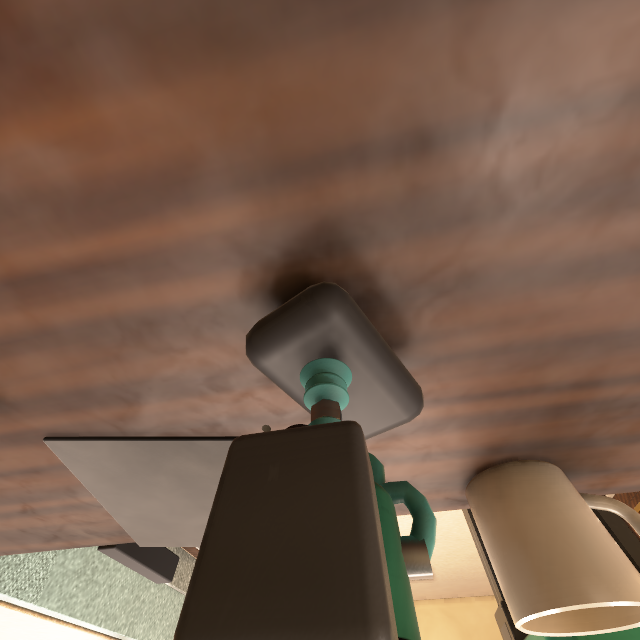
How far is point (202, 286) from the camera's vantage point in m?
0.151

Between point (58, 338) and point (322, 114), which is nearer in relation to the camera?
point (322, 114)

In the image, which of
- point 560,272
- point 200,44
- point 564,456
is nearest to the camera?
point 200,44

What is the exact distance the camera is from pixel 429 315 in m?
0.161

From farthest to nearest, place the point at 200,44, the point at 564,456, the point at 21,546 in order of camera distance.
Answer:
the point at 21,546 → the point at 564,456 → the point at 200,44

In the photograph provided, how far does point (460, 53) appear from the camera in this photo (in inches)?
3.94

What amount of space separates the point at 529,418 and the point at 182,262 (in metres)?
0.261

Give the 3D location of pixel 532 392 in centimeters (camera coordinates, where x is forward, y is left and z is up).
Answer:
(19.7, -14.9, -5.1)

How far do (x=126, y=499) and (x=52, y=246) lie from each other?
258mm

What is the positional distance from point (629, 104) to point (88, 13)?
0.199 m

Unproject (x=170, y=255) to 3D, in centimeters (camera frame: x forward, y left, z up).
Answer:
(14.1, 7.5, 3.3)

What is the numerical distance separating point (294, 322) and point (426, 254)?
0.250 feet

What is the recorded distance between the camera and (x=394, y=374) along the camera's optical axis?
138mm

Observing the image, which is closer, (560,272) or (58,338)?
(560,272)

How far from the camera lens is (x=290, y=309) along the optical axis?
0.403ft

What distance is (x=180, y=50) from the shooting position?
100mm

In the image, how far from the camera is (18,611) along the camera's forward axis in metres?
1.081

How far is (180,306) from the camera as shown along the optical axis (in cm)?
15.8

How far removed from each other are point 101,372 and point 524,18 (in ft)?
0.888

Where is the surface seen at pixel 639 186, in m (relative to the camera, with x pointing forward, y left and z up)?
(0.124, -0.142, 0.059)

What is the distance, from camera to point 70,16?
0.311ft

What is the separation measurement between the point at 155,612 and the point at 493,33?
2524 millimetres

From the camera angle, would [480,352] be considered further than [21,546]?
No
